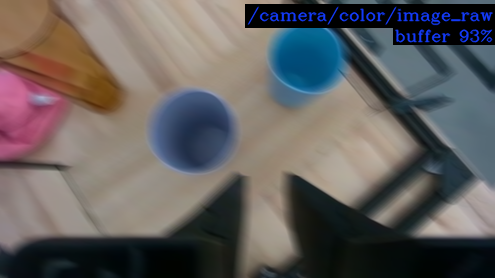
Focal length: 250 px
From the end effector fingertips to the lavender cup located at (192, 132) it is 24.6 cm.
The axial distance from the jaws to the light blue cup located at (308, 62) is 24.6 cm.
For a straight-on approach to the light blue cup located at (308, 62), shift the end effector 7.0 cm to the right and 3.7 cm up.
